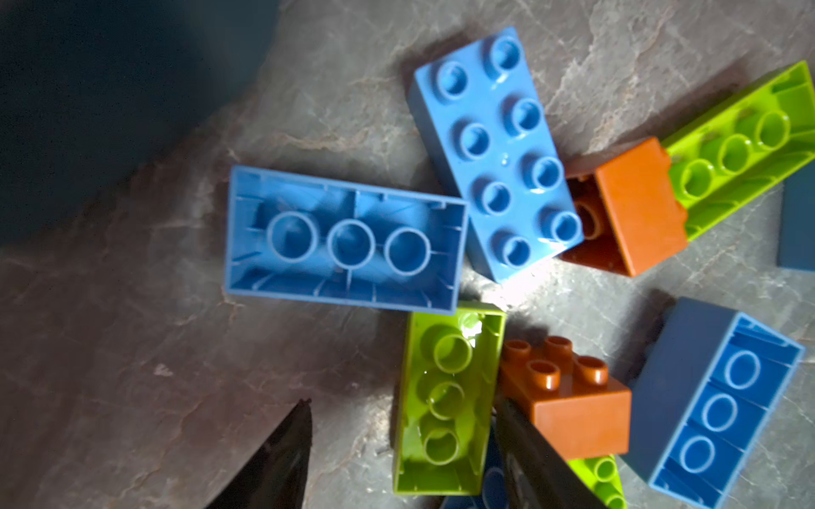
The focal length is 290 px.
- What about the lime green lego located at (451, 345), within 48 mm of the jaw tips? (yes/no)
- yes
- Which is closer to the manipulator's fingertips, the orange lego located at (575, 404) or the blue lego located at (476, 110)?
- the orange lego
